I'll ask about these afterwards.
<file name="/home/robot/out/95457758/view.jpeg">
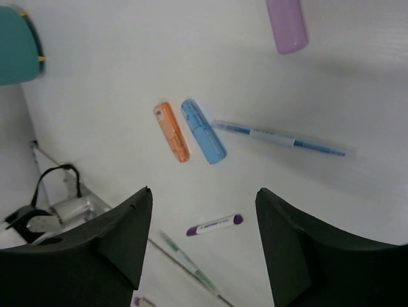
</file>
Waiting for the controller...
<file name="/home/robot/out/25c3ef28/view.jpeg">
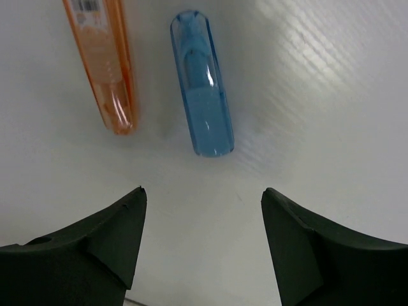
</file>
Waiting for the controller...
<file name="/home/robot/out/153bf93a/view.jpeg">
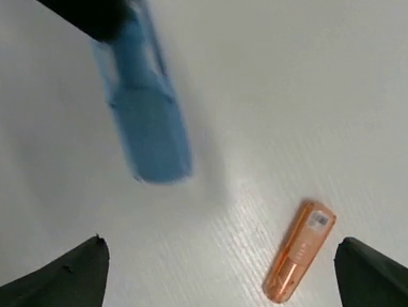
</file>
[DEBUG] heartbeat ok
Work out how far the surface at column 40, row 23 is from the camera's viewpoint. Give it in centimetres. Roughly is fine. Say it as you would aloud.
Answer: thirty-one centimetres
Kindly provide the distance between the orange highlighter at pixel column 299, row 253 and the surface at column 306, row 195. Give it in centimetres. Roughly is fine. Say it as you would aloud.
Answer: five centimetres
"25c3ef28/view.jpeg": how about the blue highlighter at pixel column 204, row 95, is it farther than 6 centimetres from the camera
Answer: yes
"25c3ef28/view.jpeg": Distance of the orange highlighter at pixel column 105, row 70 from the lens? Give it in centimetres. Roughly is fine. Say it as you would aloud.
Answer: fourteen centimetres
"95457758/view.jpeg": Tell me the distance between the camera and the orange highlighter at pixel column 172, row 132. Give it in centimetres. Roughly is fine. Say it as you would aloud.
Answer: thirty-four centimetres
